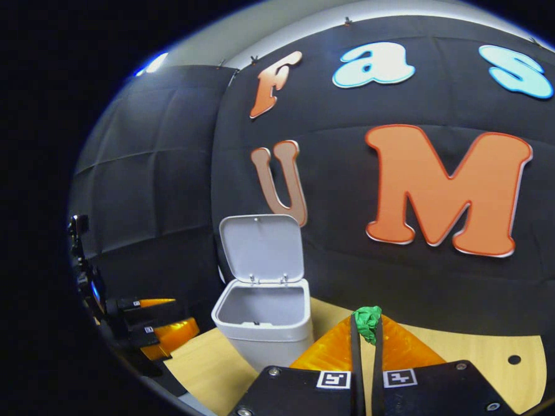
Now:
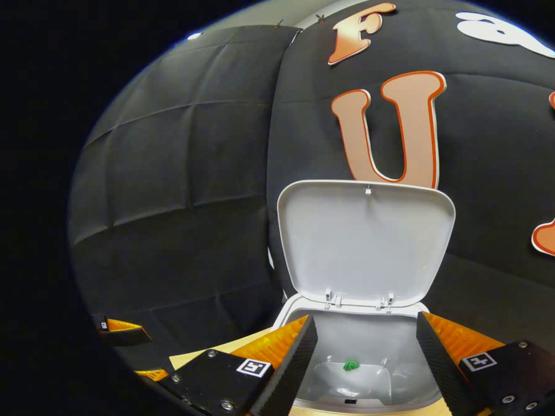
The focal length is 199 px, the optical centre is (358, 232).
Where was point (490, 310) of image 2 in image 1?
[369, 287]
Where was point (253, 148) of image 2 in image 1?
[200, 188]
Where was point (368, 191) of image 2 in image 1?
[256, 219]
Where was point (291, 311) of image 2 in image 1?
[230, 289]
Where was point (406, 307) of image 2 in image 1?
[296, 282]
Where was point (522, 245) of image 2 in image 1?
[368, 238]
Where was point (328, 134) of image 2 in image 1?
[251, 177]
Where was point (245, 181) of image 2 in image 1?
[197, 214]
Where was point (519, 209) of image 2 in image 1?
[358, 215]
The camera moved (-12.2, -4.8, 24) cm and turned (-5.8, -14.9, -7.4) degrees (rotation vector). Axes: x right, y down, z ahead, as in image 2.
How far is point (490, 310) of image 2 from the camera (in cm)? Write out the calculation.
In image 1: (369, 287)
Lens distortion: too large to triangulate
Depth ≈ 32.2 cm
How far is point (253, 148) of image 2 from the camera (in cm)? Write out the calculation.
In image 1: (200, 188)
Lens distortion: too large to triangulate
Depth ≈ 61.7 cm
